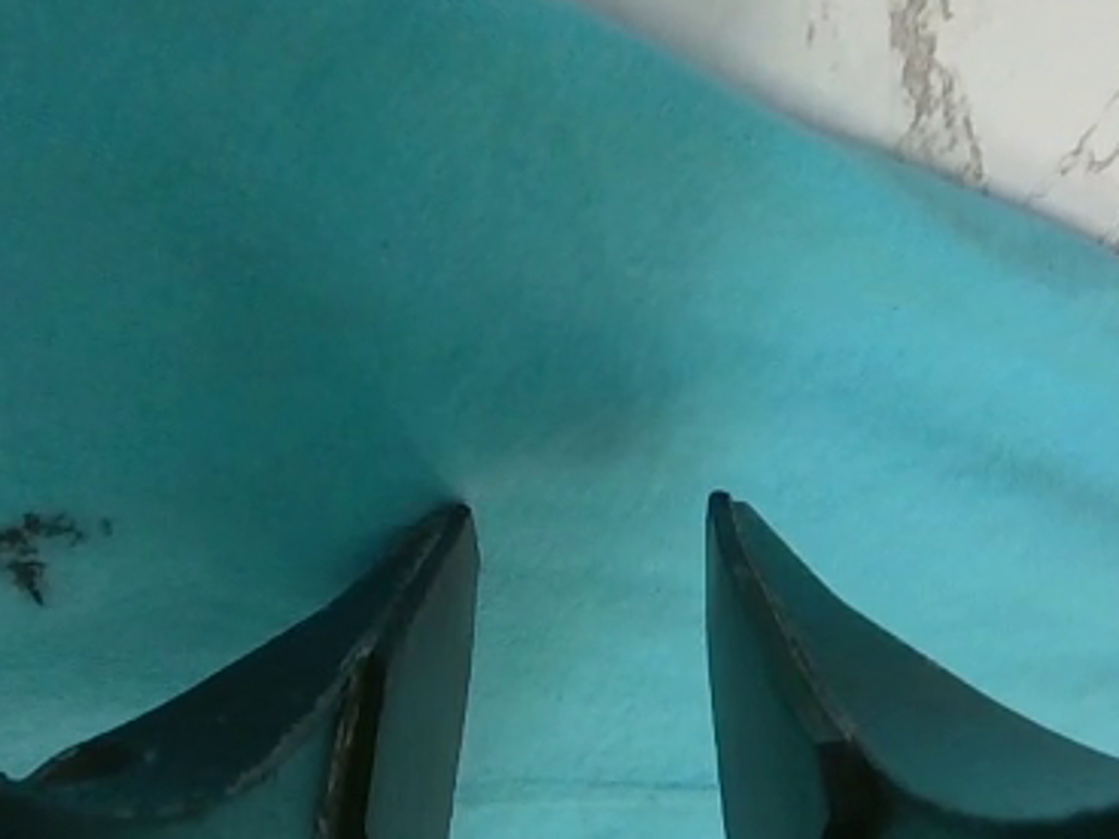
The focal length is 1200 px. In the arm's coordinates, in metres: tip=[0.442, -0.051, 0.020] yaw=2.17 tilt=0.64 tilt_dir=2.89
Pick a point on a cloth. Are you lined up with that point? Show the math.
Cloth: pixel (65, 165)
Going straight down, the gripper lands at: (548, 503)
Offset right in the image ≈ -0.050 m
Offset up in the image ≈ 0.055 m
Image right, in the arm's axes = (cos(yaw), sin(yaw)) = (cos(2.17), sin(2.17)) = (-0.564, 0.826)
Image up, in the arm's axes = (-sin(yaw), cos(yaw)) = (-0.826, -0.564)
Move = offset right × image right + offset up × image up = -0.050 × (-0.564, 0.826) + 0.055 × (-0.826, -0.564) = (-0.017, -0.072) m
Goal = tip + move = (0.442, -0.051) + (-0.017, -0.072) = (0.425, -0.123) m
Distance to move = √((-0.017)² + (-0.072)²) = 0.074 m
Lined up (within 0.02 m)? 0.074 ≥ 0.02, so no
